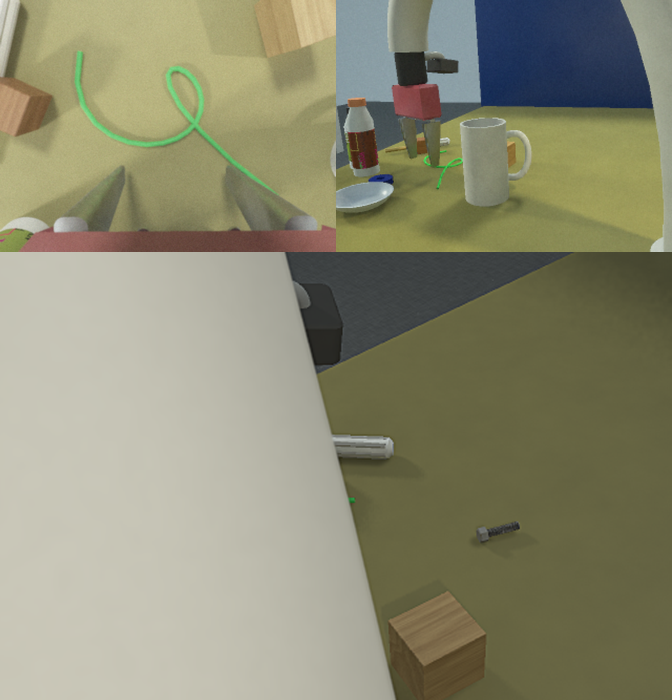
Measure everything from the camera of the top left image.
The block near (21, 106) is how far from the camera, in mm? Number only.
138

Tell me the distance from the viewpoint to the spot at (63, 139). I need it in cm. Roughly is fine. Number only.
17

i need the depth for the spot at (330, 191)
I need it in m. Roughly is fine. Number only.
0.20

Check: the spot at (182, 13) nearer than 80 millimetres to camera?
no

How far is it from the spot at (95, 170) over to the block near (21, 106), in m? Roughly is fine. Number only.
0.07

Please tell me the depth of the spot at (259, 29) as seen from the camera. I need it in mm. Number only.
168

